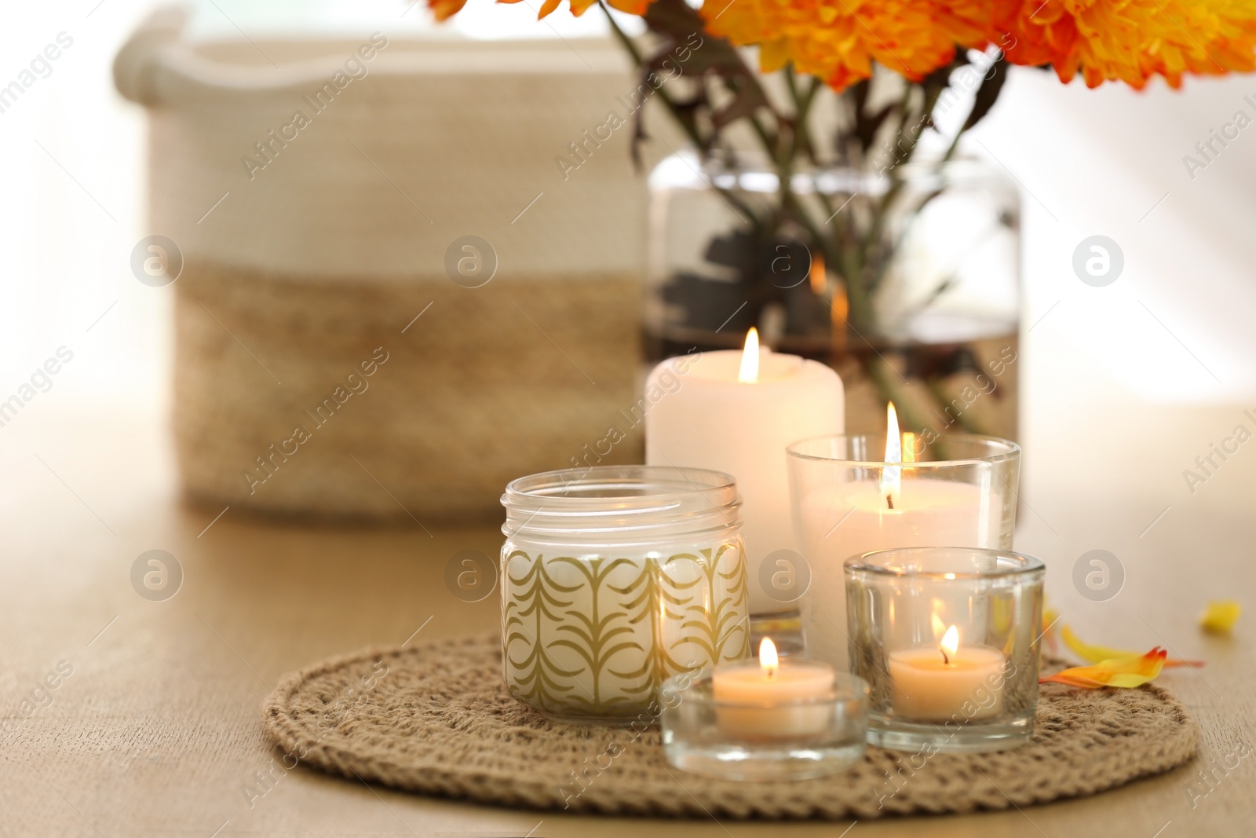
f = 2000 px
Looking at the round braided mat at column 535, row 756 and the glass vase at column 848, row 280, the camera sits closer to the round braided mat.
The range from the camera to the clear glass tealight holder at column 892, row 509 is 66.8 cm.
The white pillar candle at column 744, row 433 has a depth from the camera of 71.8 cm.
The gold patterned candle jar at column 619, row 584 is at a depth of 65.3 cm.
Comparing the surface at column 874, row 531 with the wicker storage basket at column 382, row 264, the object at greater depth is the wicker storage basket at column 382, row 264.
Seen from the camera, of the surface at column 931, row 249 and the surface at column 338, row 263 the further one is the surface at column 338, row 263.
